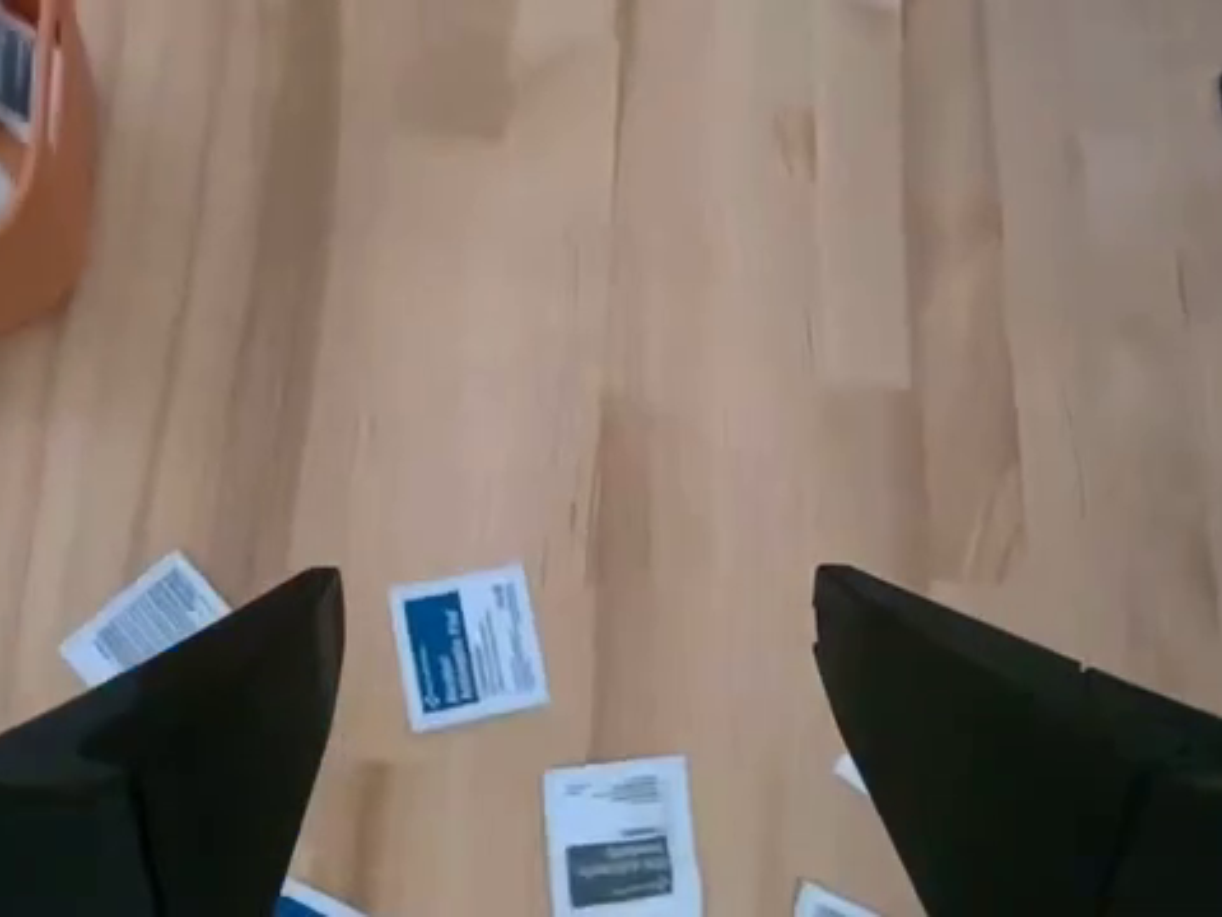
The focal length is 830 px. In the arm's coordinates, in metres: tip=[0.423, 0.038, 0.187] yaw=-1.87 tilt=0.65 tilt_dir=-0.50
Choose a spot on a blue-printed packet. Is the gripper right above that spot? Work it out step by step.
Blue-printed packet: at (464, 645)
Where the gripper would land: (463, 672)
Gap right in the picture ≈ 0.000 m
Gap up in the picture ≈ 0.009 m
Picture right, in the arm's axes = (cos(yaw), sin(yaw)) = (cos(-1.87), sin(-1.87)) = (-0.295, -0.956)
Picture up, in the arm's axes = (-sin(yaw), cos(yaw)) = (0.956, -0.295)
Move = gap right × picture right + gap up × picture up = 0.000 × (-0.295, -0.956) + 0.009 × (0.956, -0.295) = (0.009, -0.003) m
New position = tip + move = (0.423, 0.038) + (0.009, -0.003) = (0.432, 0.035) m
Length of the move = √(0.009² + (-0.003)²) = 0.009 m
Lined up (within 0.02 m)? 0.009 < 0.02, so yes
